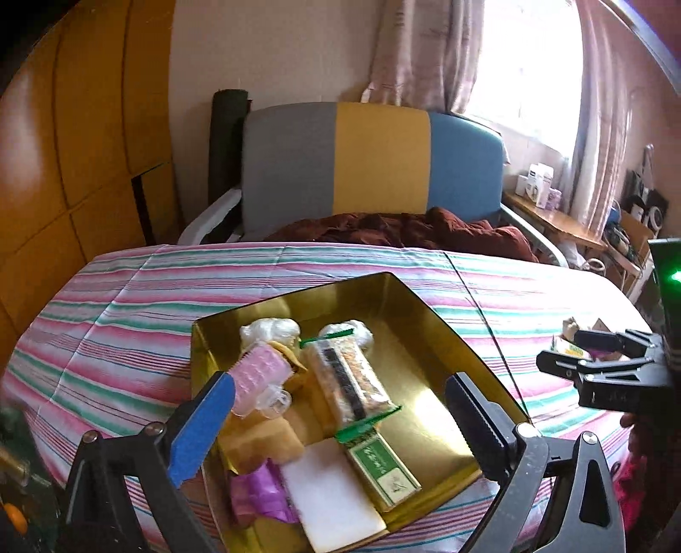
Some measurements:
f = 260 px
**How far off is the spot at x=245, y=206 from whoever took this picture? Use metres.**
About 0.981 metres

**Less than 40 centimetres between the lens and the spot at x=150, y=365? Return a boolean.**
True

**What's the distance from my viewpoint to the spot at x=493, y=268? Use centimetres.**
About 50.6 centimetres

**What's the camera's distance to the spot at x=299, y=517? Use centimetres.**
About 14.5 centimetres

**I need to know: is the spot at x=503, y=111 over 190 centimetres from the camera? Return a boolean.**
False

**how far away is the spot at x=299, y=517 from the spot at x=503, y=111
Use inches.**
About 68.7 inches

